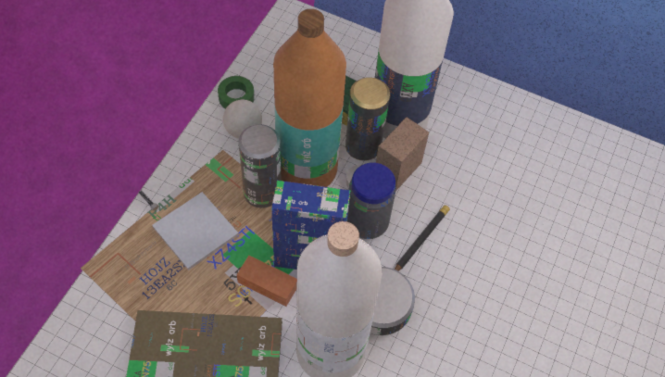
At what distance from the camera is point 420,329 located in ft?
3.58

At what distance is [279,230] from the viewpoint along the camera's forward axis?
1.04 m

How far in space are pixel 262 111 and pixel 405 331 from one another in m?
0.40

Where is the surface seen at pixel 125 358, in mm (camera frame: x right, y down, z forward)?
(-259, 212, 1057)

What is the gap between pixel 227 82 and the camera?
1.26m

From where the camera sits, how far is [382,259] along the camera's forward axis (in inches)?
44.95

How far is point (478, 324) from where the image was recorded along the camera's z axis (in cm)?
109.9

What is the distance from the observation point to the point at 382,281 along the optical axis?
42.79 inches

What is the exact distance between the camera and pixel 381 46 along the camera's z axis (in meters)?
1.11

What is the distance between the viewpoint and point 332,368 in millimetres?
1002

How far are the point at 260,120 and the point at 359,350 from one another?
38.7cm

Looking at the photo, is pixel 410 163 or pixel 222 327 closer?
pixel 222 327

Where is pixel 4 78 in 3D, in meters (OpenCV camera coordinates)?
(-0.933, -0.313, 2.393)

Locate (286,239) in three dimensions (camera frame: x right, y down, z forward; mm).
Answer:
(-57, 64, 1056)

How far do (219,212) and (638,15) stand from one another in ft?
2.29

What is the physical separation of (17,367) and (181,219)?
10.99 inches

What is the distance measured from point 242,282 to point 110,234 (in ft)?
0.64

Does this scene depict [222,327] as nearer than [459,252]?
Yes

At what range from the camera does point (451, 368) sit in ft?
3.50

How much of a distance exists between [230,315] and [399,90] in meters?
0.37
